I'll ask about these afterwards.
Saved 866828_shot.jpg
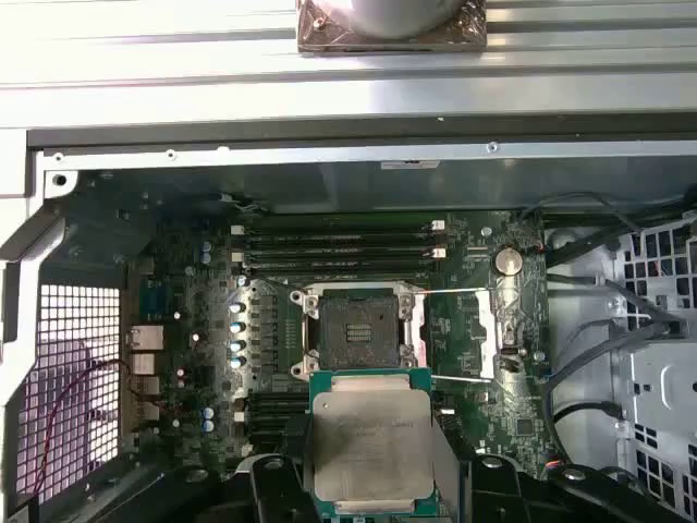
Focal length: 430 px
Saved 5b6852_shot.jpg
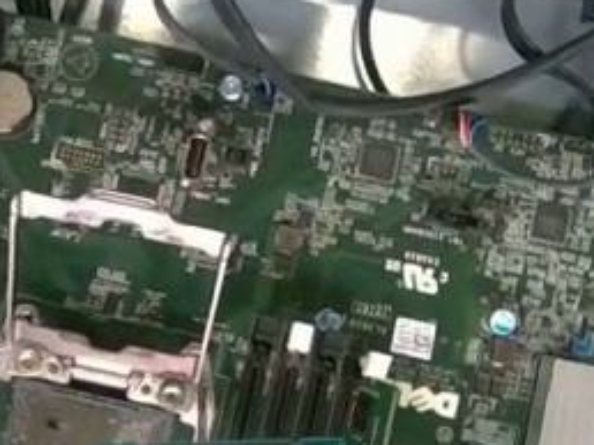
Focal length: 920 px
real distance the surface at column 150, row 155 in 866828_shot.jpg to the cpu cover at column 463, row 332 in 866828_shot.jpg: 24.2 centimetres
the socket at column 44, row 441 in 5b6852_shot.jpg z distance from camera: 28.0 centimetres
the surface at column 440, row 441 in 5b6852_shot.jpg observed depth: 29.8 centimetres
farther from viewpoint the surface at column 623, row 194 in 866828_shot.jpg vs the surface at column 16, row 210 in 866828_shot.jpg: the surface at column 623, row 194 in 866828_shot.jpg
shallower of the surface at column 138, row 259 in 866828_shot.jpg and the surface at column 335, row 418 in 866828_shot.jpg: the surface at column 335, row 418 in 866828_shot.jpg
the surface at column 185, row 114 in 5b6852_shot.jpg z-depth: 29.5 centimetres
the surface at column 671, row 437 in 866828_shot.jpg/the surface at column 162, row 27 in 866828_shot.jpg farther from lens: the surface at column 162, row 27 in 866828_shot.jpg
